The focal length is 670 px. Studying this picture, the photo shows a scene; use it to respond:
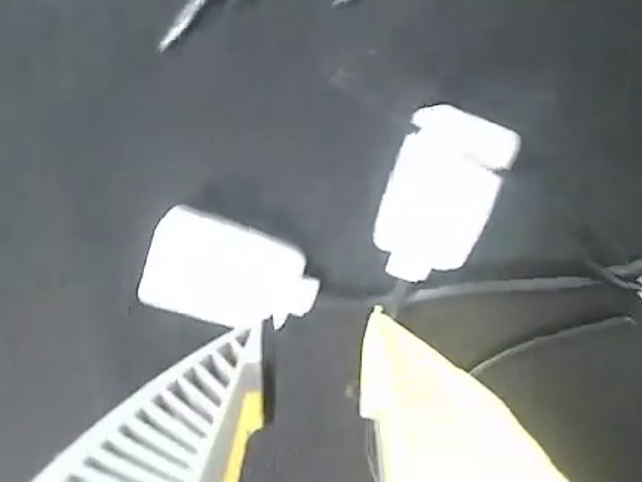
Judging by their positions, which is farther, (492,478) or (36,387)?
(36,387)

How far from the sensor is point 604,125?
23.0 centimetres

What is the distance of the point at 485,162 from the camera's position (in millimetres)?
213

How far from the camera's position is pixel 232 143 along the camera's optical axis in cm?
23.2

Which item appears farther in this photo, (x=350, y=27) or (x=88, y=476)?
(x=350, y=27)

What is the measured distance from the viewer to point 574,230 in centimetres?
23.5

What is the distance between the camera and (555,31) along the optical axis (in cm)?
22.6

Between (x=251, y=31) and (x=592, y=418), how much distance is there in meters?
0.181

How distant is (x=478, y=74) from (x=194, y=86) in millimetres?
96

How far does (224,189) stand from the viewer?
235mm

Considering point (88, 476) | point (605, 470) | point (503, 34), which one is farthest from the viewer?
point (605, 470)

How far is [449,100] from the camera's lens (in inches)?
9.03

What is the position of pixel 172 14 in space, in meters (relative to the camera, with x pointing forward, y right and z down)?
(0.226, -0.050, -0.077)

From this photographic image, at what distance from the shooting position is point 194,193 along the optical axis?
0.772 ft

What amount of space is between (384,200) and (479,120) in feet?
0.137

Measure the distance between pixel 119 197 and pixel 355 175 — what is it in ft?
0.272

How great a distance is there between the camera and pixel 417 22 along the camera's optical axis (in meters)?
0.226

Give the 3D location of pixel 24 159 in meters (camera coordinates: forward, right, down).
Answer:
(0.234, -0.104, -0.029)

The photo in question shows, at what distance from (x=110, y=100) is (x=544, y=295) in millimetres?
165

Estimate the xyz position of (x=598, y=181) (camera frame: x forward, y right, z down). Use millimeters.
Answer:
(232, 94, -20)

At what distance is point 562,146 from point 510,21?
45 millimetres

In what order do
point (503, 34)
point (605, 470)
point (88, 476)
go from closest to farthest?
point (88, 476) < point (503, 34) < point (605, 470)

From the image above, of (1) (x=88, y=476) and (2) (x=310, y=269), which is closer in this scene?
(1) (x=88, y=476)
